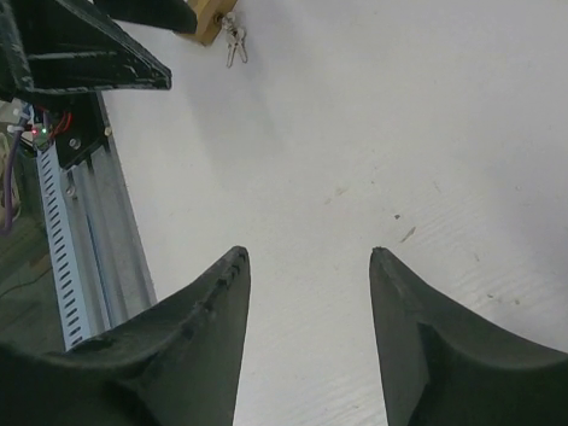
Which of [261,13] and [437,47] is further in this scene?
[261,13]

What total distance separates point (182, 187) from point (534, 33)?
331 millimetres

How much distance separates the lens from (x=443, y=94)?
35.2 centimetres

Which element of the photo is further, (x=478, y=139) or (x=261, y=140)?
(x=261, y=140)

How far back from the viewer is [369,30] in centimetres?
40.0

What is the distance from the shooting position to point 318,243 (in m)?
0.376

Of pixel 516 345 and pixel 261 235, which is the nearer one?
pixel 516 345

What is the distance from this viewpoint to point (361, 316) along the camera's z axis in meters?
0.344

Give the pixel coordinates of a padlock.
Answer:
(208, 7)

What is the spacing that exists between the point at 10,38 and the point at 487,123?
0.996ft

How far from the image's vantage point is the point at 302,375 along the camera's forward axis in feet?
1.168

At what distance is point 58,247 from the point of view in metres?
0.542

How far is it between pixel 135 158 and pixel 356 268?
281 mm

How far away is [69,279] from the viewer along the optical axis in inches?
20.41

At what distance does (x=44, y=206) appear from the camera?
0.576m

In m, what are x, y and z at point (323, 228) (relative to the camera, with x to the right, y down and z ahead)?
(0.032, 0.012, 0.377)

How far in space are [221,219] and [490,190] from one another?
231 millimetres

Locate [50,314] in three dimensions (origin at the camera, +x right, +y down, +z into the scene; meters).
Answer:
(-0.273, 0.118, 0.568)
